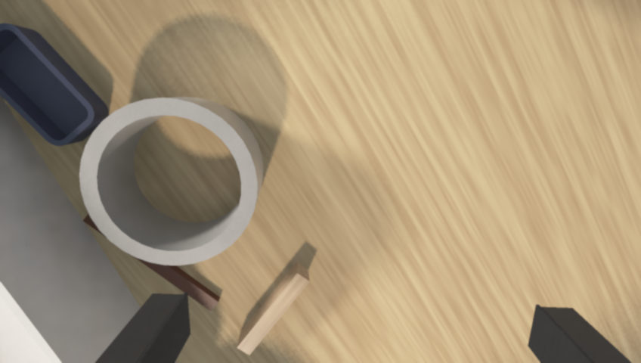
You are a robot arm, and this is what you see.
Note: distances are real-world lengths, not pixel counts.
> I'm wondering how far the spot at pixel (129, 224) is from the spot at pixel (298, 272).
110 mm
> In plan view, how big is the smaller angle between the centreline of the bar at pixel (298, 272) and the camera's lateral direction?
52 deg
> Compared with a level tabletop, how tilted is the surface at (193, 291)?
0 deg
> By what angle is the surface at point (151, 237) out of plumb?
0 deg
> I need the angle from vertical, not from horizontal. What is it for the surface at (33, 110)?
0 deg
